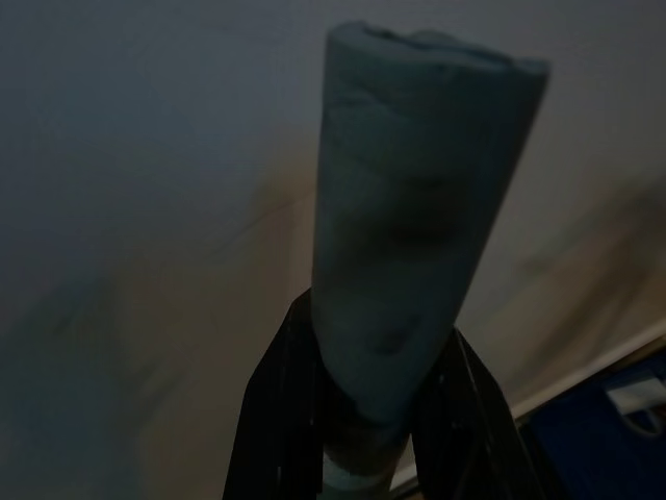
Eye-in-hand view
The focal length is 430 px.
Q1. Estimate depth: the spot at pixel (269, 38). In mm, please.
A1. 116 mm.

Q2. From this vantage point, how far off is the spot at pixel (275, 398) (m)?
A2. 0.064 m.

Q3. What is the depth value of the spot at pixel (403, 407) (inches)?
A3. 2.9 in.

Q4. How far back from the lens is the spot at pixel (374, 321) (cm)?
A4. 6.2 cm.

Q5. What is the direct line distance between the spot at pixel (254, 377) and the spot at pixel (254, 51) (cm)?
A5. 9.0 cm.

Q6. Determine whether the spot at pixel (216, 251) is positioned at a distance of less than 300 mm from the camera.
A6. Yes.

